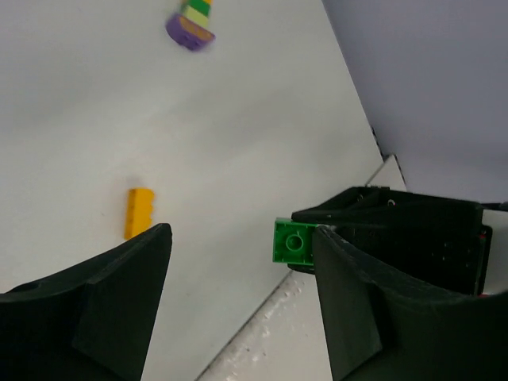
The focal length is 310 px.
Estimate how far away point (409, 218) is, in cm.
21.5
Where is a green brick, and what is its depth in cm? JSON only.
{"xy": [291, 241], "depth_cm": 23.3}
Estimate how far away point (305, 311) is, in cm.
57.0
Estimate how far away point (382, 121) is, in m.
0.762
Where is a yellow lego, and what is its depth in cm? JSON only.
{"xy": [139, 213], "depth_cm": 36.4}
